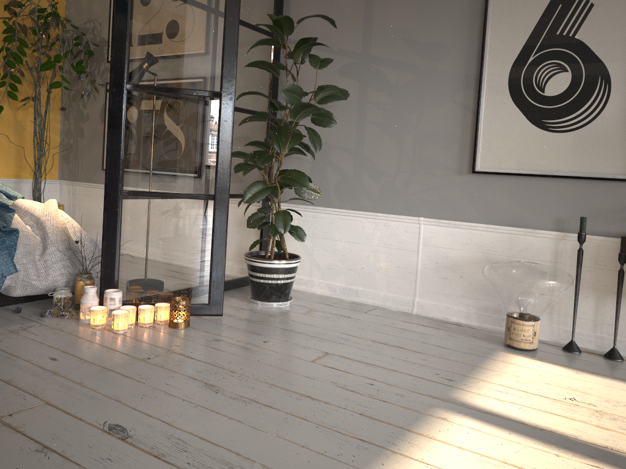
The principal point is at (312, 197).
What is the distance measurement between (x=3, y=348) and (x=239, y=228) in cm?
169

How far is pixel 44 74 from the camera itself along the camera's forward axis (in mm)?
5206

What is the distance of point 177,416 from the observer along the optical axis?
1778 mm

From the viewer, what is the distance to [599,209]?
2.82m

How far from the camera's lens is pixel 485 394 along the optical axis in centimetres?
212

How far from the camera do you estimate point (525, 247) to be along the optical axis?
119 inches

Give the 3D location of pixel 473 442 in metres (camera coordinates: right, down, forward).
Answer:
(0.51, 0.78, 1.73)

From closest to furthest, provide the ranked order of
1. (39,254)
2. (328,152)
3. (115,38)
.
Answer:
1. (115,38)
2. (39,254)
3. (328,152)

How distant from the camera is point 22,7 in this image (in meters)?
4.54

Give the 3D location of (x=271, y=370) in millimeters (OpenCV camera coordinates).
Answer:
(-170, 716, 2232)

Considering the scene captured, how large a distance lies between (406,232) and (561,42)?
1.38 metres

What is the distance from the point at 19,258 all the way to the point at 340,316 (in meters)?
1.76

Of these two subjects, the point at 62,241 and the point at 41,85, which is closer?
the point at 62,241

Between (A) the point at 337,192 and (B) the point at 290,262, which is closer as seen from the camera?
(B) the point at 290,262

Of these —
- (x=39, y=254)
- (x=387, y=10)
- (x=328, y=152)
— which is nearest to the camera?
(x=39, y=254)

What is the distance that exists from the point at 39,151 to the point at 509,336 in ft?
13.4

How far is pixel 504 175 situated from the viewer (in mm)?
3075

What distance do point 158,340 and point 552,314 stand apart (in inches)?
81.2

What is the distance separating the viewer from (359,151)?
3578mm

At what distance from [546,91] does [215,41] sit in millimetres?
1802

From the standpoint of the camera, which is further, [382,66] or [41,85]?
[41,85]

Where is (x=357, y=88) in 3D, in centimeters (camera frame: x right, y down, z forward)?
(30, -72, 358)

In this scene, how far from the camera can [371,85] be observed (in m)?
3.53
